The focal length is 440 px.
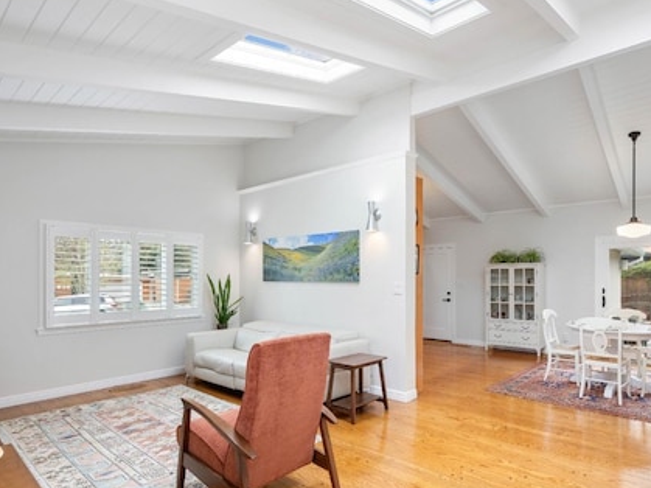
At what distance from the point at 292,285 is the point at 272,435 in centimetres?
355

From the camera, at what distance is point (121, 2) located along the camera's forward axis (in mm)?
3105

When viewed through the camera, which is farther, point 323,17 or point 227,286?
point 227,286

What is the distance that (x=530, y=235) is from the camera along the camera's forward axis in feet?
24.7

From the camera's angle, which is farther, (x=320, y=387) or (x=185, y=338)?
(x=185, y=338)

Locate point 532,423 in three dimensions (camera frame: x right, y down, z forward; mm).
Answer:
(1878, 1629, 3699)

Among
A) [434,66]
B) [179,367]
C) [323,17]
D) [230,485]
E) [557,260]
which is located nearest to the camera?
[230,485]

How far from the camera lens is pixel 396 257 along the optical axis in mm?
4565

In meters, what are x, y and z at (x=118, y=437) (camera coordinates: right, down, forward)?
(-1.67, 1.59, 3.66)

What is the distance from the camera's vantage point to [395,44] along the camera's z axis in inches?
150

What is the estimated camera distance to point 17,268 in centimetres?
485

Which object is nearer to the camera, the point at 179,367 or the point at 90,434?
the point at 90,434

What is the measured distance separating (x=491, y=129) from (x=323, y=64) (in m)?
2.27

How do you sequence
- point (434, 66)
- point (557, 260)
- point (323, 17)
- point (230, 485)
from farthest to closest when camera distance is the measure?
point (557, 260)
point (434, 66)
point (323, 17)
point (230, 485)

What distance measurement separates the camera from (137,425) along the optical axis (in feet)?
12.9

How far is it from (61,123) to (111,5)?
6.03 feet

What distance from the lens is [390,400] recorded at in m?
4.48

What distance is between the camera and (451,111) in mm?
5443

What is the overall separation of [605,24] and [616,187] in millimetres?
3593

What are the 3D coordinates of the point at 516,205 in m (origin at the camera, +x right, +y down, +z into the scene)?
(3.40, -0.66, 7.53)

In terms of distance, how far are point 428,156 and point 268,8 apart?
4.04 meters

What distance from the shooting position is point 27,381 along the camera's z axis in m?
4.82

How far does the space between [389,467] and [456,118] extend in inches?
168
